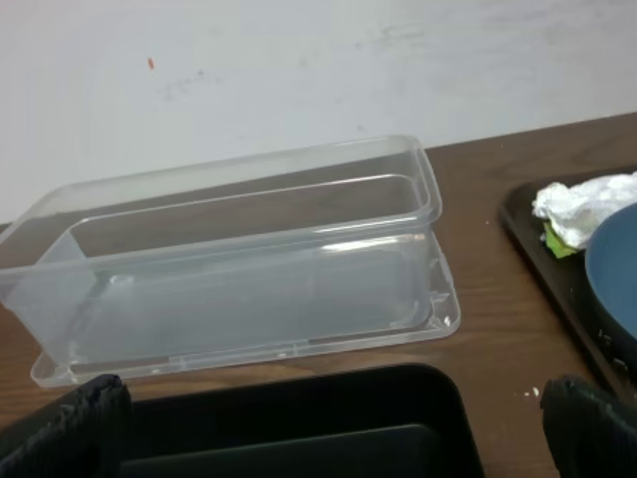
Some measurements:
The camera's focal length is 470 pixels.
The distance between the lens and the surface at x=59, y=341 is 34.8 cm.
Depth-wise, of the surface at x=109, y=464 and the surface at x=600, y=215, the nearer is the surface at x=109, y=464.
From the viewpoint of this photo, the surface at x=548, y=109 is 57.8 cm away.
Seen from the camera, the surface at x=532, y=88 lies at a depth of 56.5 cm.
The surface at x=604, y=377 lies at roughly 26.1 cm from the camera.
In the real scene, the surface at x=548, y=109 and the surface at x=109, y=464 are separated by 62.4 cm, point to point.
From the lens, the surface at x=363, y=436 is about 26.6 cm away.
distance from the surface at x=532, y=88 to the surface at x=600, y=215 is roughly 27.5 cm
